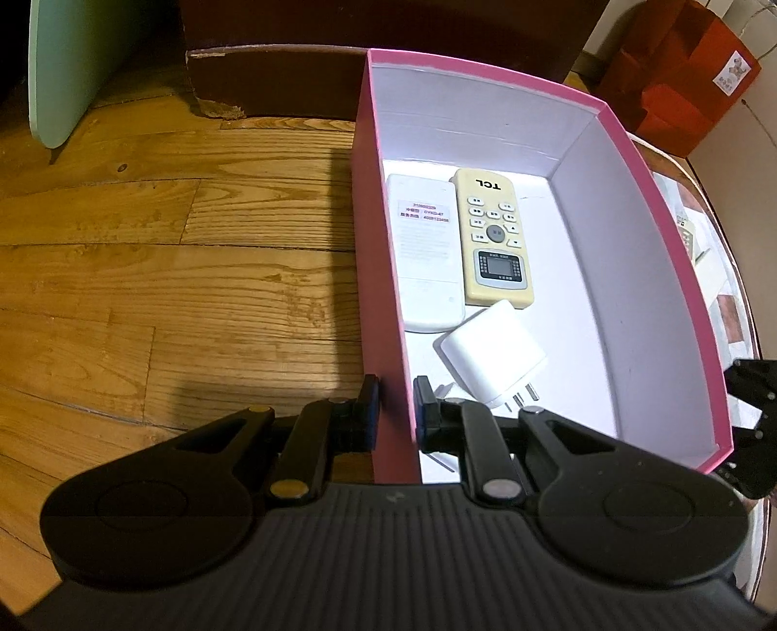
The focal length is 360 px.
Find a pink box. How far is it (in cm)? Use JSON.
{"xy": [670, 272], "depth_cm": 19.5}
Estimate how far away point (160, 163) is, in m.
0.268
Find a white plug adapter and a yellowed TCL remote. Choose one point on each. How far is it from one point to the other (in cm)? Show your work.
White plug adapter: pixel (491, 359), depth ≈ 21.3 cm
Yellowed TCL remote: pixel (496, 238), depth ≈ 26.3 cm
Offset across the image ≈ 8.4 cm
Depth offset = 26.3 - 21.3 = 5.0 cm
Straight-line distance = √(offset across the image² + depth offset²) = √(8.4² + 5.0²) = 9.8 cm
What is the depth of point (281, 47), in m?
0.238
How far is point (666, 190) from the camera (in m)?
0.379
